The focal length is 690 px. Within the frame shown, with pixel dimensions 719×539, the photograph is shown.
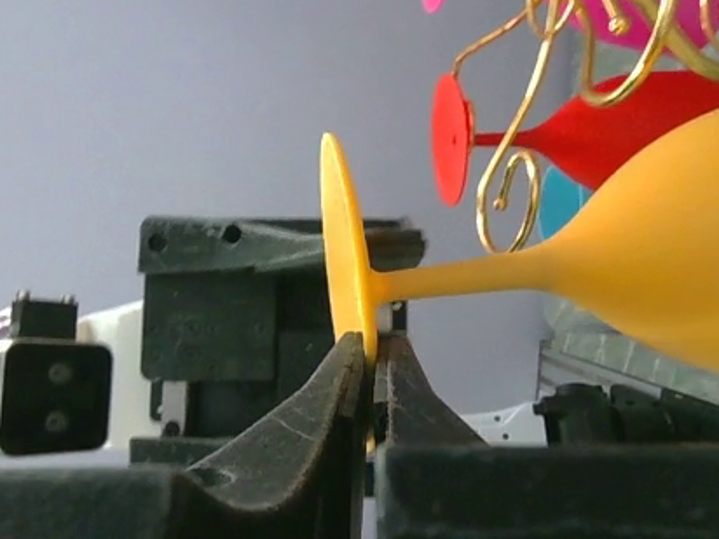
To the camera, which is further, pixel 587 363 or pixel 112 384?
pixel 587 363

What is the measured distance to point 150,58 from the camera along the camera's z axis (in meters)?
0.845

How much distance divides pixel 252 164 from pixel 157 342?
639 mm

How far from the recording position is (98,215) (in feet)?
2.768

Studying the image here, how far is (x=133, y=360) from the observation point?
0.888 feet

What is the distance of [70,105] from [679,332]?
2.691 feet

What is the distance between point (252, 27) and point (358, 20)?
13.7cm

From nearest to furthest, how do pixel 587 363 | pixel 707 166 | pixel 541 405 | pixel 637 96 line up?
1. pixel 707 166
2. pixel 637 96
3. pixel 541 405
4. pixel 587 363

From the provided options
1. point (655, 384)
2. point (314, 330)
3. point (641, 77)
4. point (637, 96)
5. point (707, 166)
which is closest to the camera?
point (707, 166)

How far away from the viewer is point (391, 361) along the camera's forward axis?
12.1 cm

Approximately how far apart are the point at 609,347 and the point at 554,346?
14.4cm

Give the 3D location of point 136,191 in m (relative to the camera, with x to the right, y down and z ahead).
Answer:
(-0.269, -0.095, 0.850)

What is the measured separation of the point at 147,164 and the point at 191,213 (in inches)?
3.06

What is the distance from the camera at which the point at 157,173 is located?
0.853 meters

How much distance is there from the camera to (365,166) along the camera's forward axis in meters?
0.897

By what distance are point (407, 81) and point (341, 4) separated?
5.08 inches

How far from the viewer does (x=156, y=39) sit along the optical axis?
84.6 cm

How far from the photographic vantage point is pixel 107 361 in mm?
270

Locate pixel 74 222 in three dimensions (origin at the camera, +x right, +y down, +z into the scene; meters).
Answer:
(-0.340, -0.056, 0.840)

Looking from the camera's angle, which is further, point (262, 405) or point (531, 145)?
point (531, 145)

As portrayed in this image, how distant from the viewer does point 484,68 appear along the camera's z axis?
92.1cm

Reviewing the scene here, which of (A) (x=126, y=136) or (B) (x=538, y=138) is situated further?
(A) (x=126, y=136)

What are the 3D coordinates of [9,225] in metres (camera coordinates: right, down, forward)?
(-0.410, -0.051, 0.828)
